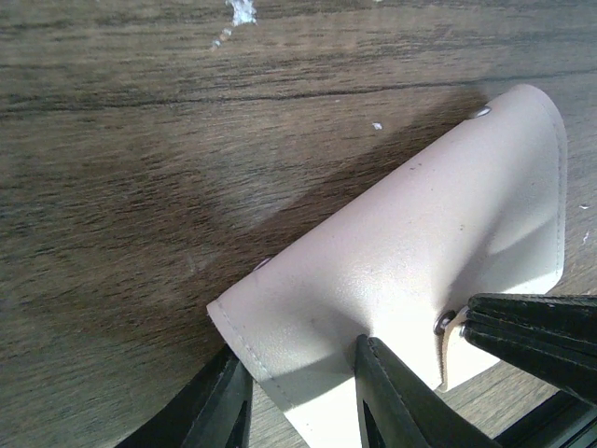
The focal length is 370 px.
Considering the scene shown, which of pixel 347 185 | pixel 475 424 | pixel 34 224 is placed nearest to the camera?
pixel 34 224

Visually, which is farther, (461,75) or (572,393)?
(461,75)

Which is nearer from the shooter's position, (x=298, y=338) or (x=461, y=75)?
(x=298, y=338)

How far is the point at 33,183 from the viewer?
6.4 cm

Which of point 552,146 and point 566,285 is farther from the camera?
point 566,285

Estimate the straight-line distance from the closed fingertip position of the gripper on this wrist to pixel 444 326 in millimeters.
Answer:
42

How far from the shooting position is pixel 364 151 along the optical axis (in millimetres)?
96

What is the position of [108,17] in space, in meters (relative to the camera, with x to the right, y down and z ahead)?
(-0.033, -0.036, 0.062)

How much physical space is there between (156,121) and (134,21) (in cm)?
1.7

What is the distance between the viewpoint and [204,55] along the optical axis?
0.071 m

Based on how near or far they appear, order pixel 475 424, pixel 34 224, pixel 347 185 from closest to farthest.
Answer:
pixel 34 224 → pixel 347 185 → pixel 475 424

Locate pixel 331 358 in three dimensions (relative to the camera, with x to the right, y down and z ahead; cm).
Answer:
(0.7, 3.1, 8.7)

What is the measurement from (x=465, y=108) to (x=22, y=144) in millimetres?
109

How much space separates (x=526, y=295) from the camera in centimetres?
9.0

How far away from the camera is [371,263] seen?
0.087 metres

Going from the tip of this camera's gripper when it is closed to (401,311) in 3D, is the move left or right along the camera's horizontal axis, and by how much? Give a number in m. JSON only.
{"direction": "right", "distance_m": 0.025}

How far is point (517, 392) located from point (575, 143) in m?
0.127

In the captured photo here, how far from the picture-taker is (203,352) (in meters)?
0.091

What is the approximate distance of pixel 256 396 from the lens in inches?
4.07

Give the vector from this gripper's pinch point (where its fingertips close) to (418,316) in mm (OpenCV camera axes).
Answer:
(31, -11, 3)

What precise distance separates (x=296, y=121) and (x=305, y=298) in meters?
0.040

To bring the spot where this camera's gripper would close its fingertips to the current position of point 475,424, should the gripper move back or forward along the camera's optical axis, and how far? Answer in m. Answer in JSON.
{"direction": "forward", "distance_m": 0.080}

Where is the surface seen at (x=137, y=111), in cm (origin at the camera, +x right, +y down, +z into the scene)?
(-3.1, -2.2, 6.8)

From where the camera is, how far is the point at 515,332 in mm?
87

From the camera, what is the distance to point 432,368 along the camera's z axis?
0.111 metres
